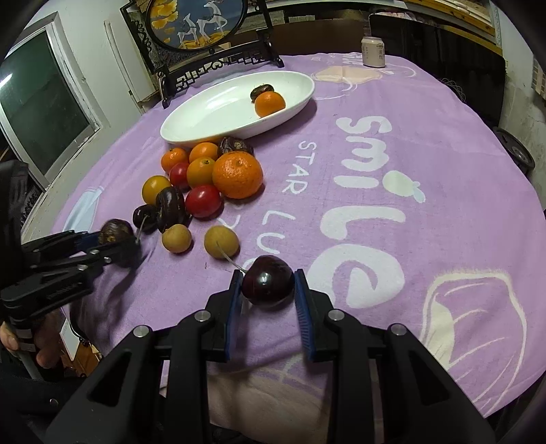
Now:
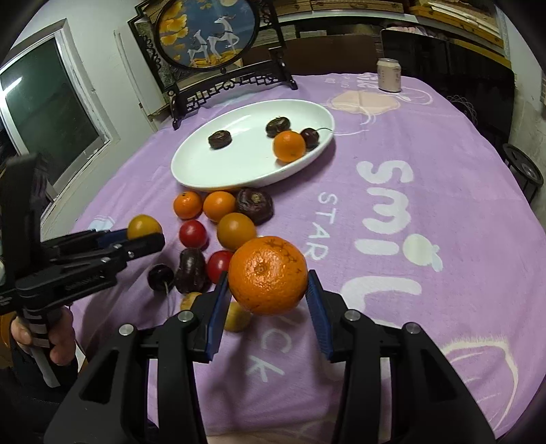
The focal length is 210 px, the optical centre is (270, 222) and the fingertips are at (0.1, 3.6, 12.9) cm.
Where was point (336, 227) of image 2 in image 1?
[315, 166]
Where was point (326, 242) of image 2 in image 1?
[305, 179]
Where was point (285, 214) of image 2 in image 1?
[266, 159]
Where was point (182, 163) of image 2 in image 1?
[170, 127]
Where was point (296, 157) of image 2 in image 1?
[277, 111]
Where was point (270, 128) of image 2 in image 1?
[254, 94]
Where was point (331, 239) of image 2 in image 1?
[310, 176]
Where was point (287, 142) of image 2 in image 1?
[268, 101]
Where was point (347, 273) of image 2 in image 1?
[327, 204]
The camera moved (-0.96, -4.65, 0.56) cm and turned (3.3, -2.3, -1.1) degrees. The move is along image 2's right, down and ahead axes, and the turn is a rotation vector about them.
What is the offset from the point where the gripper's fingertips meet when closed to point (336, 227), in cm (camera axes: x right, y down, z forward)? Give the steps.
Match in image 1: (315, 166)
Lens distortion: small
Corrected for the turn = (315, 166) rotated by (-3.3, 2.3, 1.1) degrees = (324, 179)
Shift in y = 179 − 227 = -48 px
Pixels from centre = 179 − 222 = -43 px
Depth = (focal length × move down − pixels from centre × move ahead) / shift = (210 × (-4.65) − (-43) × 0.56) / (-48) = (-976.5 − (-24.08)) / (-48) = -952.42 / (-48) = 19.8 cm
Right of the camera ≈ 6.5 cm
Down from the camera ≈ 0.4 cm
From the fingertips = (right, down, depth) − fingertips = (6.5, 0.4, 19.8) − (0.1, 3.6, 12.9) = (6.4, -3.2, 6.9) cm
Would the fingertips close on that exact spot? no
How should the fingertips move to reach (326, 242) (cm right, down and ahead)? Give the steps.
Match in image 1: (305, 179)
Lens distortion: small
Corrected for the turn = (305, 179) rotated by (-3.3, 2.3, 1.1) degrees = (314, 192)
Shift in y = 192 − 242 = -50 px
Pixels from centre = 192 − 222 = -30 px
Depth = (focal length × move down − pixels from centre × move ahead) / shift = (210 × (-4.65) − (-30) × 0.56) / (-50) = (-976.5 − (-16.8)) / (-50) = -959.7 / (-50) = 19.2 cm
Right of the camera ≈ 5.3 cm
Down from the camera ≈ 1.8 cm
From the fingertips = (right, down, depth) − fingertips = (5.3, 1.8, 19.2) − (0.1, 3.6, 12.9) = (5.2, -1.8, 6.3) cm
Would the fingertips close on that exact spot? no
